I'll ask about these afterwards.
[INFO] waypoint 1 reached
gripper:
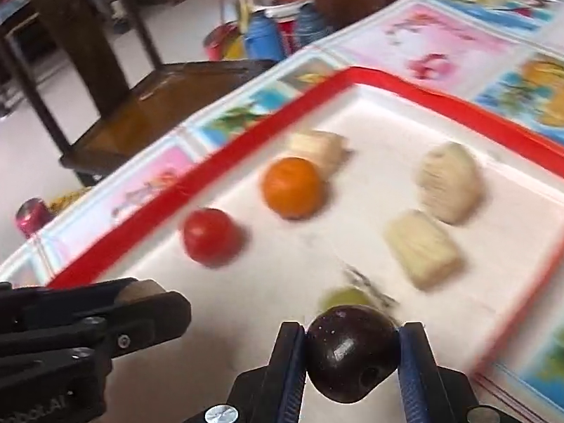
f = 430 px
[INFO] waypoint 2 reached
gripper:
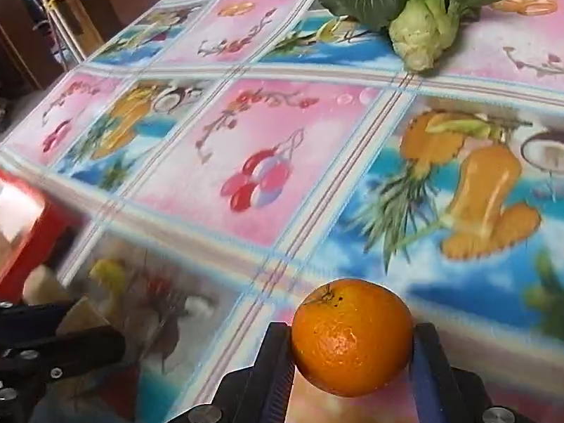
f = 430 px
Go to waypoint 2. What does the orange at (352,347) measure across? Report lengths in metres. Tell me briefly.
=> Around 0.033 m, I'd say.
